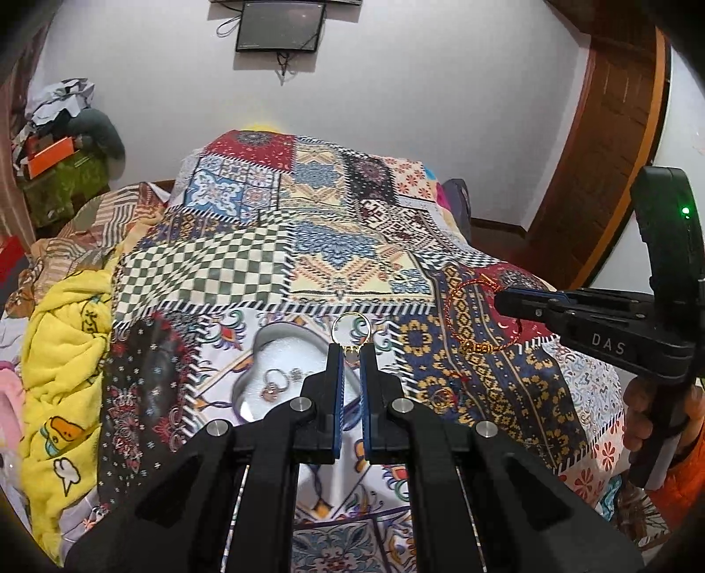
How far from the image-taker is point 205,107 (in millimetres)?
1025

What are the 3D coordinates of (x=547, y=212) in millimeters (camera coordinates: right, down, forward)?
(1542, -570, 1689)

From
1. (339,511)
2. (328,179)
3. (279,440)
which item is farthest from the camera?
(328,179)

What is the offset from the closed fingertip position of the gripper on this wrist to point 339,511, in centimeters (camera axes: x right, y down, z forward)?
(-1.0, 12.4, 0.8)

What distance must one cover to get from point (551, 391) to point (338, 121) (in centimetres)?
146.8

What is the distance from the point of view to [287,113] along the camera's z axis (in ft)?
3.869

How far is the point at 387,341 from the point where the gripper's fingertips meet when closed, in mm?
157

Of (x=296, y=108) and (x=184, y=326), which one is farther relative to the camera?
(x=296, y=108)

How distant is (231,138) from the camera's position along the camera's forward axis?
0.610 metres

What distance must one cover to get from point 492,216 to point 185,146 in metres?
2.194

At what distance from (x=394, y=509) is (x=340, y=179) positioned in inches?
26.87

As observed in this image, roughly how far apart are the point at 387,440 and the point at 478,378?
0.797 feet

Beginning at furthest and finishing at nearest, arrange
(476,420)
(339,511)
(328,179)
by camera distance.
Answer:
(328,179), (476,420), (339,511)

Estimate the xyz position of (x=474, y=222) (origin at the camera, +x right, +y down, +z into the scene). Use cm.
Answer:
(93.3, -47.7, 191.0)

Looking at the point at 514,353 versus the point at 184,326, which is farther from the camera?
the point at 514,353

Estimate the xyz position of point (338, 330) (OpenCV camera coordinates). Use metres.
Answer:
(-0.016, 0.048, 0.278)

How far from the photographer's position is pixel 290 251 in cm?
31.3

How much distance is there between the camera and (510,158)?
1.561 metres

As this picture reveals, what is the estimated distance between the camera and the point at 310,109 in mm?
1189

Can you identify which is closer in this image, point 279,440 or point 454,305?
point 279,440

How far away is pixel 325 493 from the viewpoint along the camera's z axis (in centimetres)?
14.7

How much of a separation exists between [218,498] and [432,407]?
22.5 cm

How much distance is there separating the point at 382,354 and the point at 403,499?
5.81 inches

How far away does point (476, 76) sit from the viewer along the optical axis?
1132mm

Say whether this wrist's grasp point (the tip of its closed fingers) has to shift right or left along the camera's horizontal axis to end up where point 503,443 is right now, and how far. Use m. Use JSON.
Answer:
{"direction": "right", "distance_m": 0.042}

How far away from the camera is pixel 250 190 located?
564 millimetres

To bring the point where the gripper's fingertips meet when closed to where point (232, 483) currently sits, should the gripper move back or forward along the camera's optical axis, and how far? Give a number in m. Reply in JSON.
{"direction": "back", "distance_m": 0.079}
